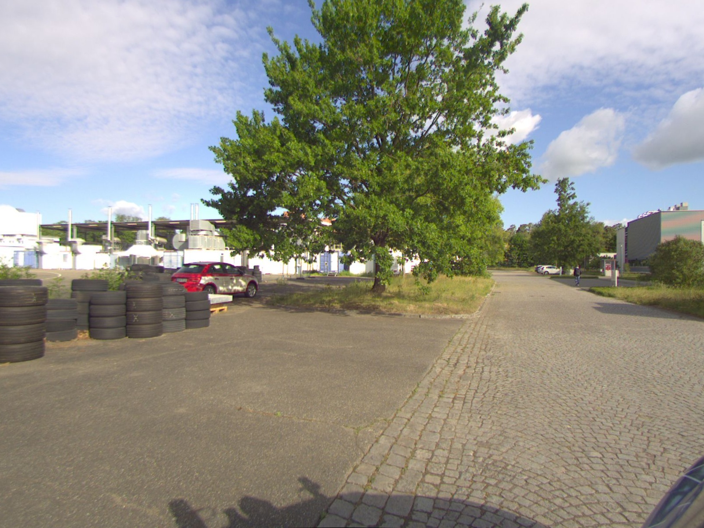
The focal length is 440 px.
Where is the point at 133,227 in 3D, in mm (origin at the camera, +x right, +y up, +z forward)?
(-34638, 5538, 68810)

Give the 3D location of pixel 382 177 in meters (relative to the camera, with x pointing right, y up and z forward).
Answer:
(0.84, 2.27, 11.98)

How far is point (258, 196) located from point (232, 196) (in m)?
1.04

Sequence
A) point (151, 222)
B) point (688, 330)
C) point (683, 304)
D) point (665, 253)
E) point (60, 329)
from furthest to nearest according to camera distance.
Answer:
point (151, 222) → point (665, 253) → point (683, 304) → point (688, 330) → point (60, 329)

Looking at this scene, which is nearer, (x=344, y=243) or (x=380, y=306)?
(x=344, y=243)

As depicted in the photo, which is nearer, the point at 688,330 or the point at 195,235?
the point at 688,330

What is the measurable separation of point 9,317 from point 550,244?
211 feet

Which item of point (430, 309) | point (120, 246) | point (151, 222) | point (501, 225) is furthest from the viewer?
point (120, 246)

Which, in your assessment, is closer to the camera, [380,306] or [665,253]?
[380,306]

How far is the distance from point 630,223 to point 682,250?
191ft

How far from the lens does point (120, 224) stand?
222 ft

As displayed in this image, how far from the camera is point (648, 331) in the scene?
10.0 meters

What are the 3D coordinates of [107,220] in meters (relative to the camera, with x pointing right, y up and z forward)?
(-36.22, 6.21, 64.03)

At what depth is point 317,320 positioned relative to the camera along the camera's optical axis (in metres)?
11.2

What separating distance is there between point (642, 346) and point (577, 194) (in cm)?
6230

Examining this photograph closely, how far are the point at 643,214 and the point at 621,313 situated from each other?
7297cm

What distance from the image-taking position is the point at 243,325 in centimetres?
1004

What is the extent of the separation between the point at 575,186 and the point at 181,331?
65.7 metres

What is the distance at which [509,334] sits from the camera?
32.2ft

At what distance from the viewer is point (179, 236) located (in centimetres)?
6103

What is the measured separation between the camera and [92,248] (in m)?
67.5

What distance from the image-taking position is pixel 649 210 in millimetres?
69044

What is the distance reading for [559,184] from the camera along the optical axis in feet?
208
